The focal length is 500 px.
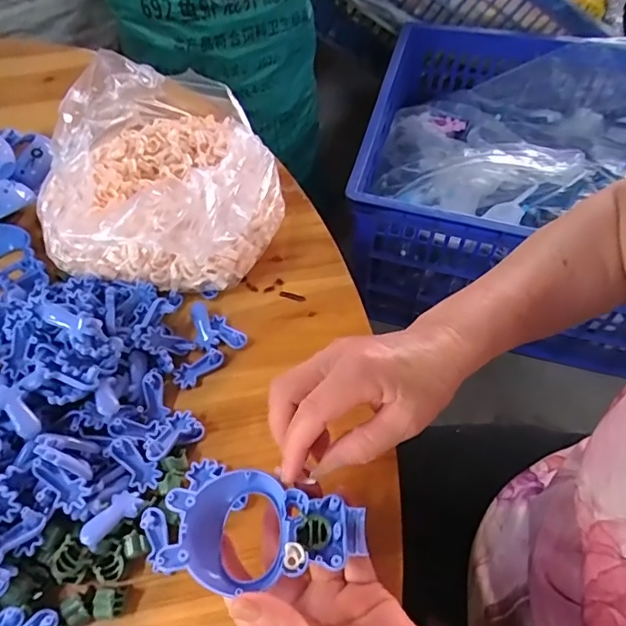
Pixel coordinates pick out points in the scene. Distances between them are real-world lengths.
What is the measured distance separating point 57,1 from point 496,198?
99.2 cm

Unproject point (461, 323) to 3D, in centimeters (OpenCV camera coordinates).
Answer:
(9.3, 0.7, 31.3)

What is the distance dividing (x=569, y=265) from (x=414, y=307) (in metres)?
0.867

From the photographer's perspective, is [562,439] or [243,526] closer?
[243,526]

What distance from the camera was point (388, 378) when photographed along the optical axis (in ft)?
0.886

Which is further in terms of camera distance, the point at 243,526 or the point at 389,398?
the point at 243,526

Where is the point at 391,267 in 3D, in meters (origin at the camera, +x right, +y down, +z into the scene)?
(0.176, -0.103, 1.130)

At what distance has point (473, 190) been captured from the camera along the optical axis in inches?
40.27

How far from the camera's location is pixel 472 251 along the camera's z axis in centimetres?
95.1

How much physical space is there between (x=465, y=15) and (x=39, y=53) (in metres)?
1.001

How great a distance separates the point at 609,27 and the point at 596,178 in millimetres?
403

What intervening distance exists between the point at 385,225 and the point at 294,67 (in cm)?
37.2

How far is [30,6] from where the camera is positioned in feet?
3.365

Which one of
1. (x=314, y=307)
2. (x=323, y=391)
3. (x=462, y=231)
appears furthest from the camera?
(x=462, y=231)

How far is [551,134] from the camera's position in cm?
109.1

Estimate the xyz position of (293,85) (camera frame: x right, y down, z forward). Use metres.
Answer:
(-0.041, -0.473, 1.043)

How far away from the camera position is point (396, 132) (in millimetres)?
1146

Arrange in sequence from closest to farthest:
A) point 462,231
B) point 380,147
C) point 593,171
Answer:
point 462,231
point 593,171
point 380,147

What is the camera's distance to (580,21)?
1117 mm

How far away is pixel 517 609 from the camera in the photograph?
1.211ft

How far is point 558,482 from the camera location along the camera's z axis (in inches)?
15.12

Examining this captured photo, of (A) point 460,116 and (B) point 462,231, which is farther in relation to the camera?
(A) point 460,116

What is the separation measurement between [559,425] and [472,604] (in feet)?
2.816
